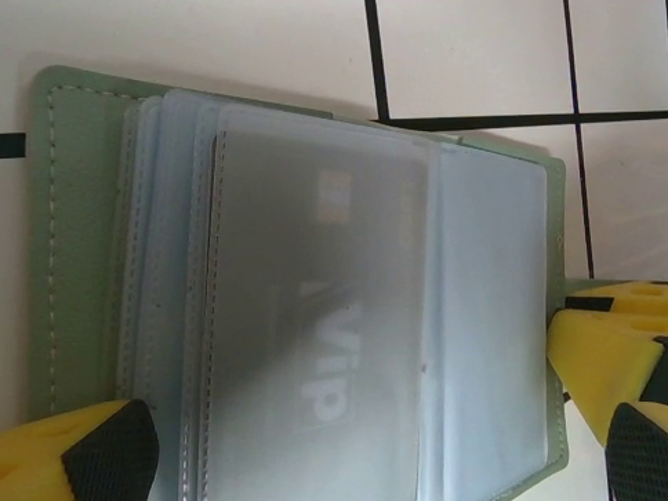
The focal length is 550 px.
Estimate the camera's range to the sleeved card at (315, 336). Answer: 116mm
Estimate the camera's range to pixel (253, 331). Answer: 107mm
Estimate the camera's range to pixel (123, 137). Answer: 97mm
